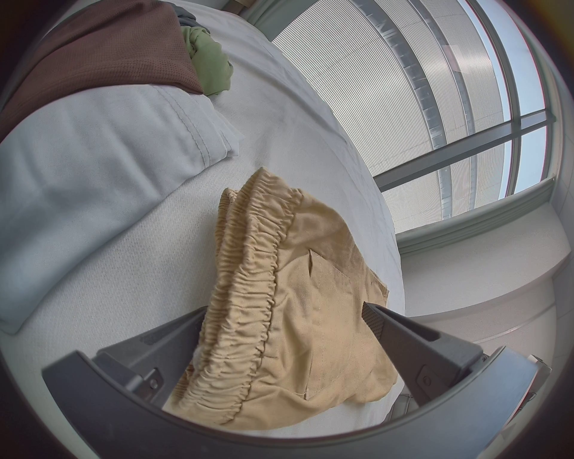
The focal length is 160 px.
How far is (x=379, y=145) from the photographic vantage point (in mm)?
1004

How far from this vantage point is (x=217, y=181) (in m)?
0.127

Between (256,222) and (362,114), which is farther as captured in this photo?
(362,114)

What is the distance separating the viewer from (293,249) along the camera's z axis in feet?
0.380

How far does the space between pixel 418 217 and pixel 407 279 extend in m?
0.752

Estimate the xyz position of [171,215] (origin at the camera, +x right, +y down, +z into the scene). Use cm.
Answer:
(-8.1, -1.1, 9.3)

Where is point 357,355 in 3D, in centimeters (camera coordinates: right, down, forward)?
(10.4, 18.6, 17.8)

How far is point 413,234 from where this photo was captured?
1393 mm

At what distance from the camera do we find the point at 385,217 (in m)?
0.921

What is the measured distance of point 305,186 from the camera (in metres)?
0.231

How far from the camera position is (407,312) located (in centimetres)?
133.9

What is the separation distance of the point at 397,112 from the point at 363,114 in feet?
0.826

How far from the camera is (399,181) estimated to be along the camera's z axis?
1096mm

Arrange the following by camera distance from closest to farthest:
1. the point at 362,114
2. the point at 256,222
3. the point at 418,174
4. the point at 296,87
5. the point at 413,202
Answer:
the point at 256,222
the point at 296,87
the point at 362,114
the point at 418,174
the point at 413,202

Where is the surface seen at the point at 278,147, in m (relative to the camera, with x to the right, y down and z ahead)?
(-0.013, -0.120, 0.208)

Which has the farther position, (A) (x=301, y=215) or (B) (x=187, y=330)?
(A) (x=301, y=215)

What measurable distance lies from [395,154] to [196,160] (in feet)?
4.721

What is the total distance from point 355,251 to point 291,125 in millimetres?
252

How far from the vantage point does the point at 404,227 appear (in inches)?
57.58

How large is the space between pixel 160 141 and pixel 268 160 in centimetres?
12.8

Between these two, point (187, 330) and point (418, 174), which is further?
point (418, 174)

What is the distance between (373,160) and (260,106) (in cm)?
124.5

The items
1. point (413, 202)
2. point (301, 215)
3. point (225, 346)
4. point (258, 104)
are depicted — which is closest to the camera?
point (225, 346)
